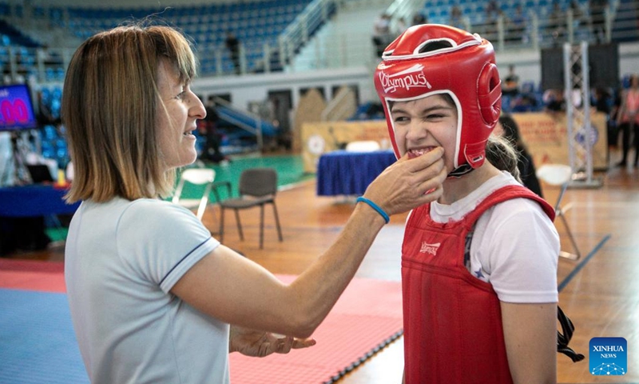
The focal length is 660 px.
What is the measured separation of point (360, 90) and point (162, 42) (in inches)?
660

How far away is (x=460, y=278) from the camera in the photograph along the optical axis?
55.2 inches

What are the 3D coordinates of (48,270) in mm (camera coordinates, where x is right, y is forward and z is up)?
(-2537, 6207, -736)

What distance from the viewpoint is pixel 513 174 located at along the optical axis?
68.4 inches

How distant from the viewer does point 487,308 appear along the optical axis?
138 centimetres

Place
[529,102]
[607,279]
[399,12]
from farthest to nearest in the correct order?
[399,12] > [529,102] > [607,279]

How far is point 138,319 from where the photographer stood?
4.01 feet

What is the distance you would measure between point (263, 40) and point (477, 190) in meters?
20.4

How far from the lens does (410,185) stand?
1329 millimetres

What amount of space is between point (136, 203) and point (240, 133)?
19150 millimetres

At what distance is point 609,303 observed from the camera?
13.9 ft

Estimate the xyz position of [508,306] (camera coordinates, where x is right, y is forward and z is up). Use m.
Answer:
(0.37, 1.31, -0.22)

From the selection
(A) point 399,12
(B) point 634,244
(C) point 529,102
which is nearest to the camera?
(B) point 634,244

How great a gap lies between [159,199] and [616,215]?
677cm

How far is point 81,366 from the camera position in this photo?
3.56 metres

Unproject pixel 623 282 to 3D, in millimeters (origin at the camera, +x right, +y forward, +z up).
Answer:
(2153, 4699, -642)

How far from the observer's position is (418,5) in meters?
17.9

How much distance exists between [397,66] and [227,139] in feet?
60.6

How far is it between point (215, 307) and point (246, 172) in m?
6.15

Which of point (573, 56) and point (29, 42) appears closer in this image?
point (573, 56)

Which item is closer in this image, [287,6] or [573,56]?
[573,56]

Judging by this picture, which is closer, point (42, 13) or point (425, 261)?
point (425, 261)

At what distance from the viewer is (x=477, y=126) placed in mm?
1404
